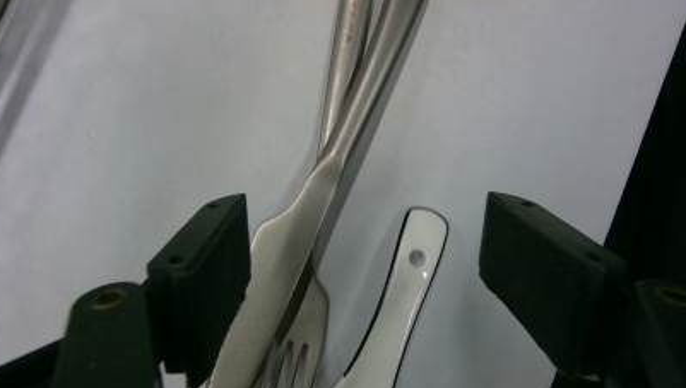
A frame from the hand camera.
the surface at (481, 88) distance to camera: 5.9 inches.
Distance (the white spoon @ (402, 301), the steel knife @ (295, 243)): 1.9 inches.
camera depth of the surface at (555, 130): 5.8 inches.
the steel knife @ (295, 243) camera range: 5.4 inches.
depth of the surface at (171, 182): 5.9 inches.
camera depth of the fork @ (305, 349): 5.4 inches.
